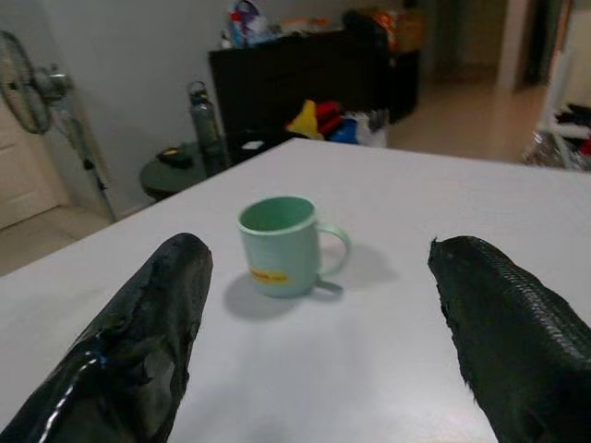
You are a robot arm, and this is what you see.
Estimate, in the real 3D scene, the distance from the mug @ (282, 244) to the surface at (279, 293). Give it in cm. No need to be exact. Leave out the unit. 6
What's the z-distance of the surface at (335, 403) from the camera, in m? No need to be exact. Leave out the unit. 0.26
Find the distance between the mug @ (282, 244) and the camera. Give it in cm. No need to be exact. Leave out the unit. 31
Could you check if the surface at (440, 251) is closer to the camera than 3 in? no
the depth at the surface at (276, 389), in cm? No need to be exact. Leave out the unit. 27
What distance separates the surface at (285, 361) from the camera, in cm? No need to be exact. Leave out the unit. 29
